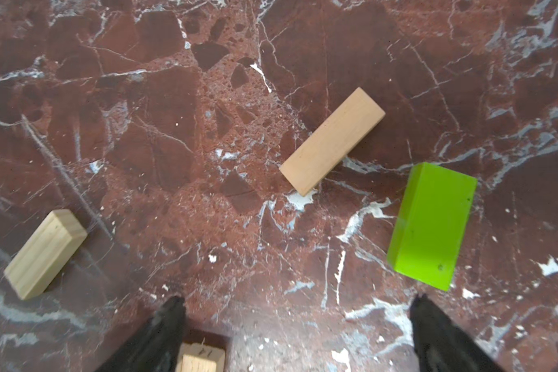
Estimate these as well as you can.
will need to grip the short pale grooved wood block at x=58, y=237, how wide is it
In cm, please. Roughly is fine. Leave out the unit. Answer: 3
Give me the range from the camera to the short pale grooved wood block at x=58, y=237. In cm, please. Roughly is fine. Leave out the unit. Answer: 21
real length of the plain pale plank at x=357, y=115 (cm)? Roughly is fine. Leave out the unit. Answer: 8
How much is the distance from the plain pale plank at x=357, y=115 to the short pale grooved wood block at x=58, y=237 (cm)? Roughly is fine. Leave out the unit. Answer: 24
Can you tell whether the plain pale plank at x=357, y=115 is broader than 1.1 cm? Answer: Yes
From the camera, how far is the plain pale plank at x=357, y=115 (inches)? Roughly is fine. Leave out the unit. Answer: 7
